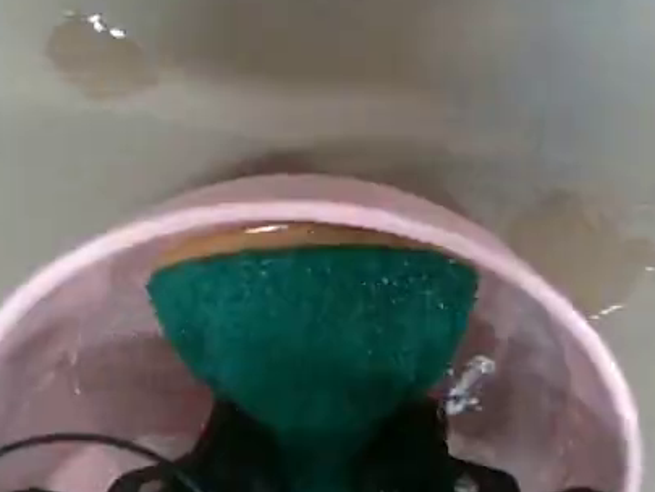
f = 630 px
**Question:** What is the true 3D distance from the sponge at x=314, y=339 to point x=10, y=34? Answer in a sentence.
**Answer:** The straight-line distance between the sponge at x=314, y=339 and point x=10, y=34 is 9.6 centimeters.

**Question:** what is distance of the sponge at x=314, y=339 to the camera
Answer in a sentence.
**Answer:** The distance between the lens and the sponge at x=314, y=339 is 12.5 centimeters.

**Question:** how about point x=25, y=70, is it farther than 8 centimeters from the camera
**Answer:** yes

**Question:** Compute the norm of the vector from point x=367, y=415 to point x=303, y=107. Answer in a sentence.
**Answer:** The Euclidean distance from point x=367, y=415 to point x=303, y=107 measures 7.0 centimeters.

**Question:** Looking at this photo, what's the depth of point x=10, y=34? Answer in a sentence.
**Answer:** Point x=10, y=34 appears at a camera distance of 14.2 centimeters.

